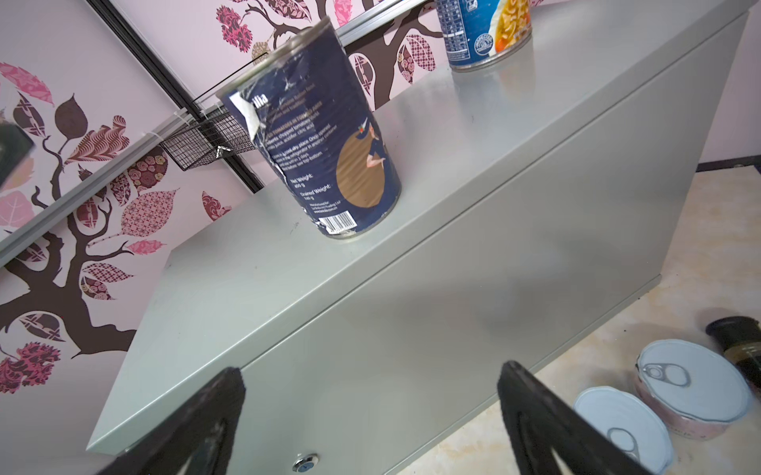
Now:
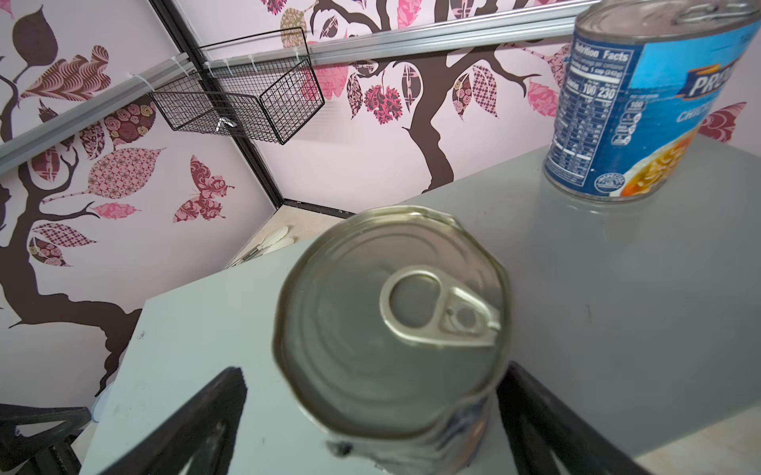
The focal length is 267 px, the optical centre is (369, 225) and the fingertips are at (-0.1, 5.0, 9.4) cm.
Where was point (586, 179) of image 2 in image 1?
[469, 49]
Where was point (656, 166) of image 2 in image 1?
[507, 17]
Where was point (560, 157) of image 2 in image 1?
[449, 44]
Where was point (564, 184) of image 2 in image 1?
[461, 64]
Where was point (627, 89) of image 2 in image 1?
out of view
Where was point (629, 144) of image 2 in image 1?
[478, 6]
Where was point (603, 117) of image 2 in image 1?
out of view
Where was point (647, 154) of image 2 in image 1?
[494, 9]
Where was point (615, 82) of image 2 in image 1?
out of view
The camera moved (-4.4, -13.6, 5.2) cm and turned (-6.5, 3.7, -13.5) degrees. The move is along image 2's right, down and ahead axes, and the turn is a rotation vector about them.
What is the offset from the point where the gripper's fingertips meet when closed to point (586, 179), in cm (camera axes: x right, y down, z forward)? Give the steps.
Same point in image 1: (469, 49)
Lens distortion: small, but non-square pixels can throw off triangulation
Depth by eye ≈ 20.5 cm
Right of the camera ≈ 16.7 cm
Down from the camera ≈ -3.3 cm
Offset = (right, down, depth) − fingertips = (16.7, -3.3, 20.5) − (-0.1, 5.0, 9.4) = (16.8, -8.3, 11.1) cm
Between the fingers? no
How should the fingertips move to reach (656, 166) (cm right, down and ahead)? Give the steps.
Same point in image 1: (507, 17)
Lens distortion: small, but non-square pixels can throw off triangulation
Depth by eye ≈ 18.3 cm
Right of the camera ≈ 19.8 cm
Down from the camera ≈ -3.7 cm
Offset = (right, down, depth) − fingertips = (19.8, -3.7, 18.3) − (-0.1, 5.0, 9.4) = (19.9, -8.7, 8.9) cm
Between the fingers? no
